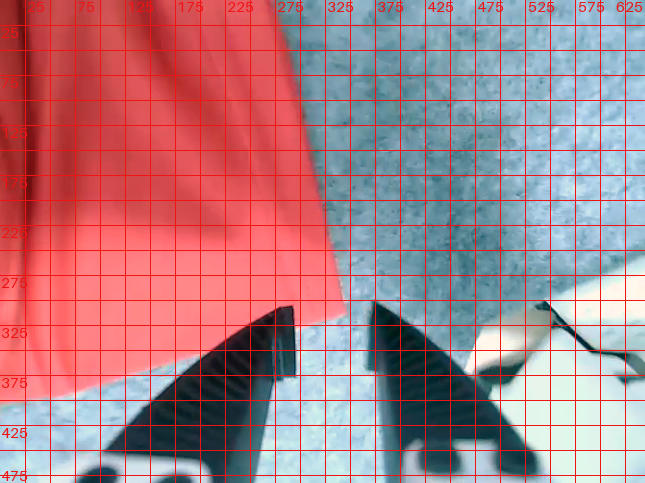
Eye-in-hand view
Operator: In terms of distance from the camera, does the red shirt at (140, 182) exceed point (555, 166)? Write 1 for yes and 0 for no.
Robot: 0
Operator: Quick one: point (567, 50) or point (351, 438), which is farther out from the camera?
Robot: point (351, 438)
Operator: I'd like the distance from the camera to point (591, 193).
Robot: 16.3 centimeters
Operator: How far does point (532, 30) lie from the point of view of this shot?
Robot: 13.3 centimeters
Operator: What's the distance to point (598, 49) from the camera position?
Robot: 14.0 centimeters
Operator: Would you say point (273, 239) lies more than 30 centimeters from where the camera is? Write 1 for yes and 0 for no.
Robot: 0
